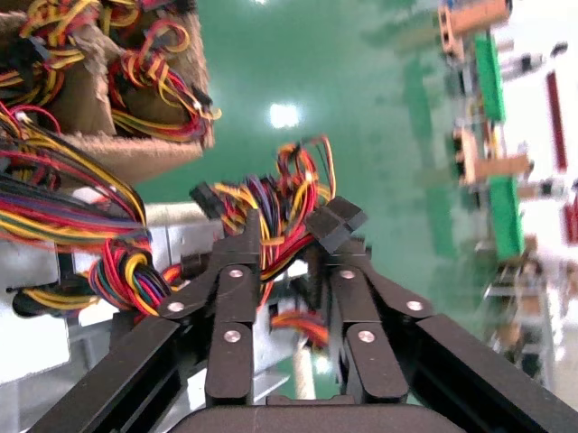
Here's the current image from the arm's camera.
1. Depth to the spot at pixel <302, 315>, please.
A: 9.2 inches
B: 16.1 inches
B
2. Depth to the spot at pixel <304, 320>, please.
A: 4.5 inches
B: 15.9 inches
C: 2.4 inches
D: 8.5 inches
B
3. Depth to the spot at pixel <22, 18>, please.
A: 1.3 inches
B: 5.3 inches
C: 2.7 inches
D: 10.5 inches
D
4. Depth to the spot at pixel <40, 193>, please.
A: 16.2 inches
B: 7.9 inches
B
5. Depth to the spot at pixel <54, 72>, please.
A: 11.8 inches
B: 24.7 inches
A
